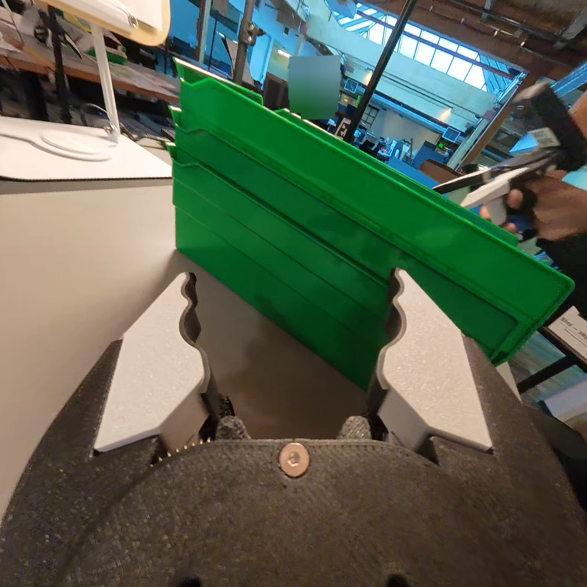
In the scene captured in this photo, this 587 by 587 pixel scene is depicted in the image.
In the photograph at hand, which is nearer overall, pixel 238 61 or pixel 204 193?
pixel 204 193

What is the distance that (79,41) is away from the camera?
4.471 ft

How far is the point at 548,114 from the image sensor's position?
31.0 centimetres

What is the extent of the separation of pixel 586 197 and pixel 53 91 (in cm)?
257.4

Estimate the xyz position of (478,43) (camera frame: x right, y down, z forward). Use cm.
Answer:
(327.6, -443.2, 437.3)

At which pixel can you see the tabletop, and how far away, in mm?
[79,254], 213 mm

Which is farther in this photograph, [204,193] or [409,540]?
[204,193]

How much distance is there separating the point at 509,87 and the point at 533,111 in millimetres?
7023

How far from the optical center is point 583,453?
0.40 meters

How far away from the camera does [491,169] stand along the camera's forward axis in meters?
0.39

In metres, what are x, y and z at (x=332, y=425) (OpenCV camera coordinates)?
(0.030, 0.099, 0.185)

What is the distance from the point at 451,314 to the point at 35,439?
23.6 cm

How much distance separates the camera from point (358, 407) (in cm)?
20.7

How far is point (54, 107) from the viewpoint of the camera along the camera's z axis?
164.2cm

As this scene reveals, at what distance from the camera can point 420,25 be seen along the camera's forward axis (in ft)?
15.03

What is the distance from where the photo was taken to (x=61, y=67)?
1.06 m

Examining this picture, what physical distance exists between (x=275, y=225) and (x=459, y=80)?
286.25 inches

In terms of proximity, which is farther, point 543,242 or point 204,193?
point 543,242
